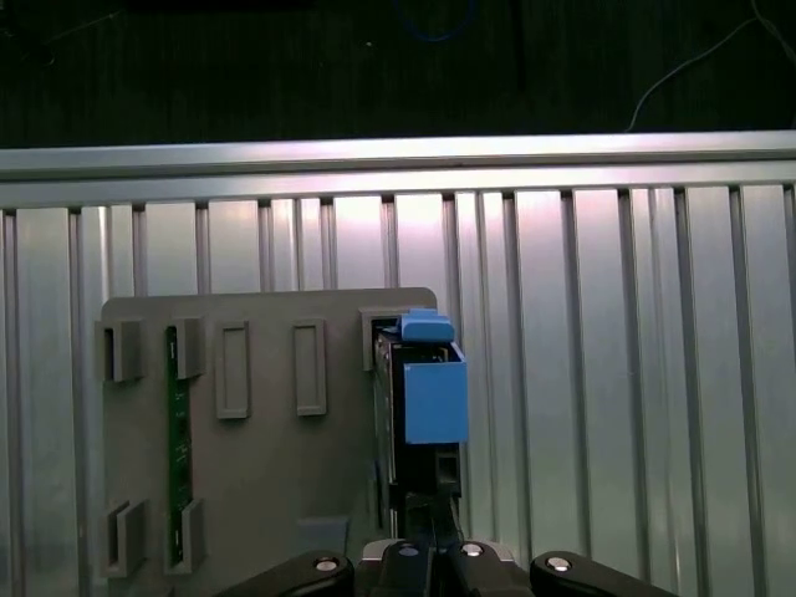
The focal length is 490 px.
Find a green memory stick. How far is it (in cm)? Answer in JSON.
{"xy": [178, 424], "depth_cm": 28.4}
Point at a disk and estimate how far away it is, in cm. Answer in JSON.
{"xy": [429, 398], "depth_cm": 15.7}
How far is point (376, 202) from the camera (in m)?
0.318
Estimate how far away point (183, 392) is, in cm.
29.0
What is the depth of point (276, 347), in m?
0.301
